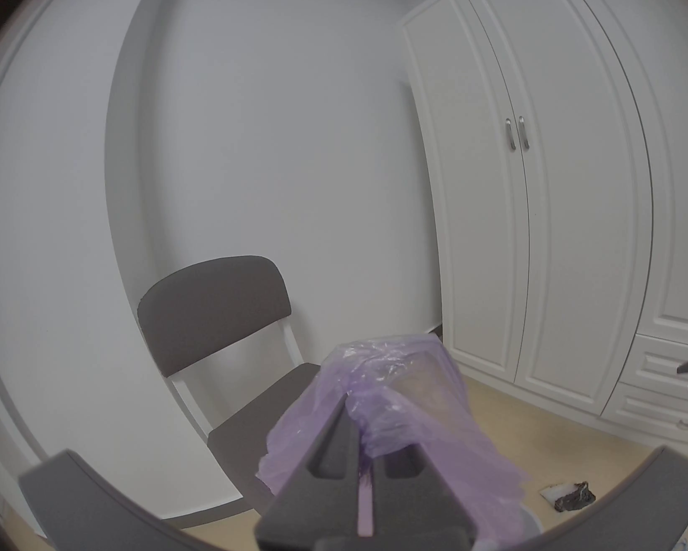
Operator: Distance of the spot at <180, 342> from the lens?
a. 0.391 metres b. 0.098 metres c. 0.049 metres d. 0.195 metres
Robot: a
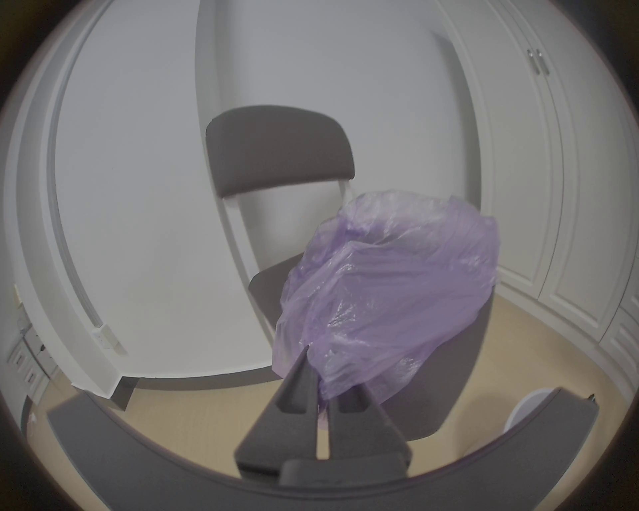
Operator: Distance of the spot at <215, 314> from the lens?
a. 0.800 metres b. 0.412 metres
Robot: b
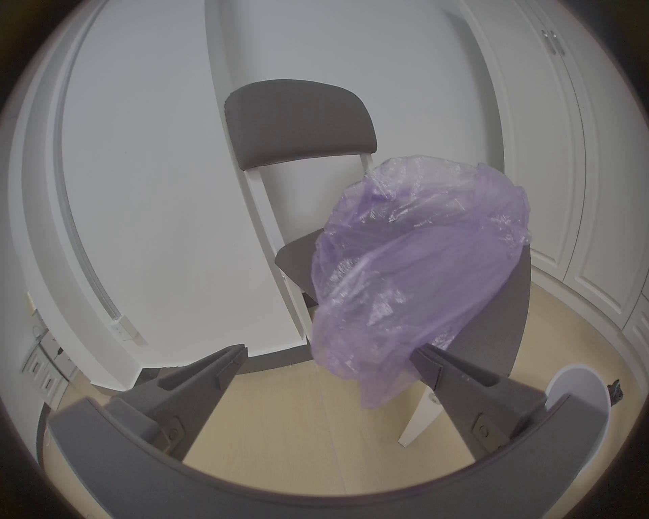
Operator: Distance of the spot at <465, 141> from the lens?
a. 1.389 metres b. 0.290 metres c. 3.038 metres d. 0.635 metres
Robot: d
